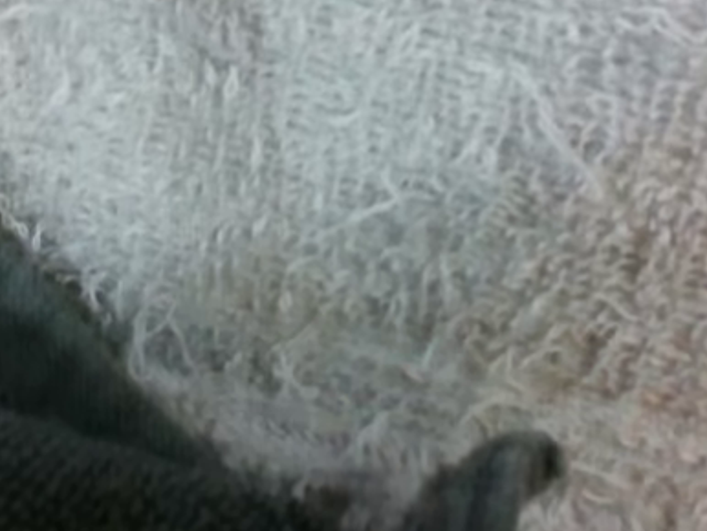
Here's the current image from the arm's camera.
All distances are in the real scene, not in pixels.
> Measure how far the point at (590, 346) and the point at (130, 345) are from each other. Tell me briefly.
About 60 millimetres, straight-line.
> Is the separation between the point at (599, 123) and the camera under 200 millimetres?
Yes.
> Using depth, how far is the point at (478, 264) from the point at (640, 96)? Tell me briefly.
Straight line: 27 millimetres.
> Range to the point at (640, 96)? Tell me briefly.
Roughly 125 millimetres.
> I'd like the distance from the camera to the point at (130, 345). Tell me briefly.
Roughly 150 millimetres.
> How far is the point at (682, 517) away from the point at (108, 167)? Tell me briefly.
Roughly 85 millimetres in a straight line.
> Say the depth of the point at (478, 264). Answer in a sentence.
It's 136 millimetres away.
> Estimate the camera's range to the point at (590, 346). Answer in a sentence.
The depth is 135 millimetres.
